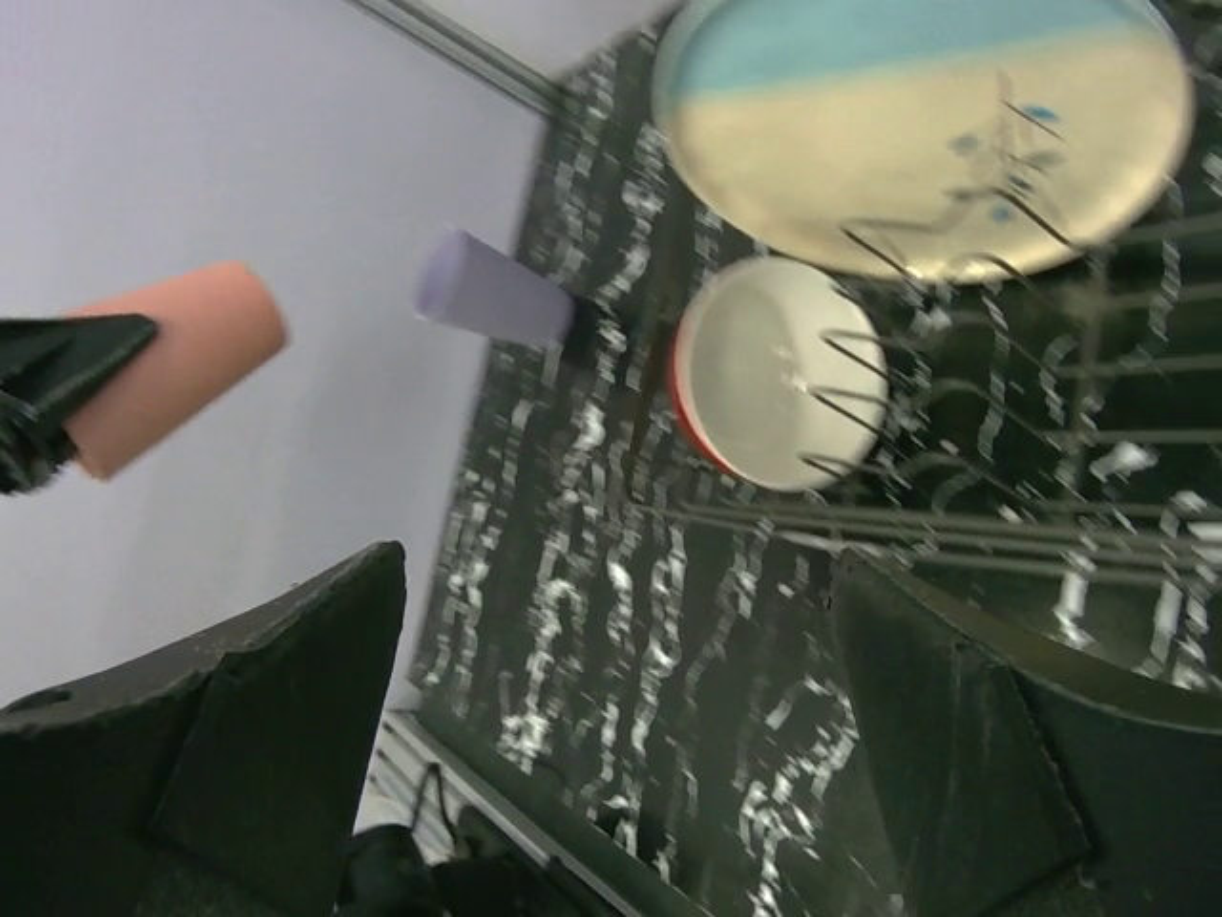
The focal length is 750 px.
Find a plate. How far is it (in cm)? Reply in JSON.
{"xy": [753, 352], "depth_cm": 39.9}
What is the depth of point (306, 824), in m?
0.103
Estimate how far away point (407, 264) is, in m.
0.794
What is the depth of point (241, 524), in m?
0.716
